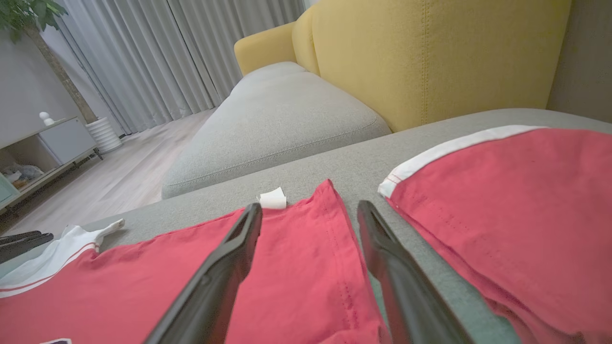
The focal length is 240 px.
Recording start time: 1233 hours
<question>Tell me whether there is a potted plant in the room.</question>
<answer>Yes, there is a plant in a white pot in the background.</answer>
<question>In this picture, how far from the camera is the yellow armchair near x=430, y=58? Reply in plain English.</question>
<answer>Somewhere near 16.2 inches.</answer>
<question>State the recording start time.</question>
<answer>1233 hours</answer>
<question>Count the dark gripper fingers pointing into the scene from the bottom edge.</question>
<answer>There are two dark gripper fingers.</answer>
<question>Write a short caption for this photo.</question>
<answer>A gripper reaches toward red and white fabric lying on a grey and yellow sofa.</answer>
